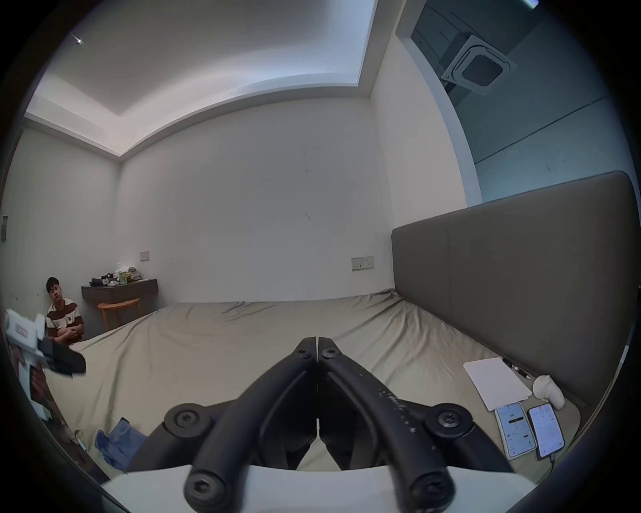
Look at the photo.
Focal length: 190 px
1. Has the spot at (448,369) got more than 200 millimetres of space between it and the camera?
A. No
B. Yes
B.
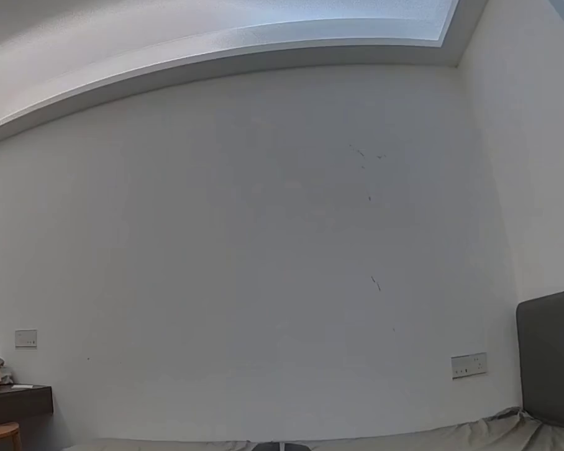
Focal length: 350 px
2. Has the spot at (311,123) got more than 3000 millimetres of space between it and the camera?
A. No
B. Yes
A.
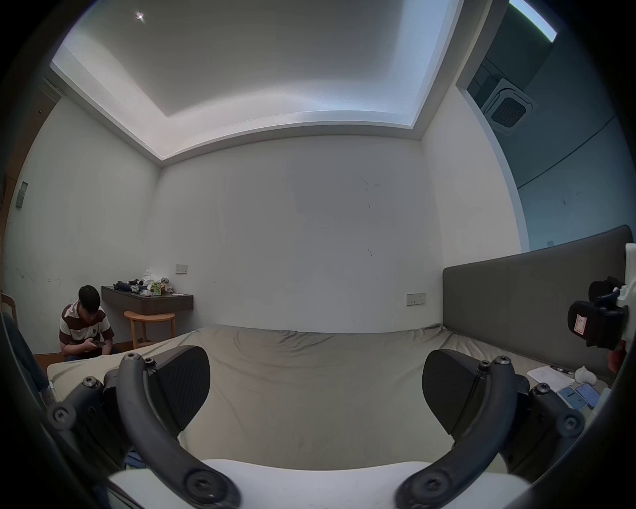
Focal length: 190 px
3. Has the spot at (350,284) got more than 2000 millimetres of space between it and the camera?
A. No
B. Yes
A.
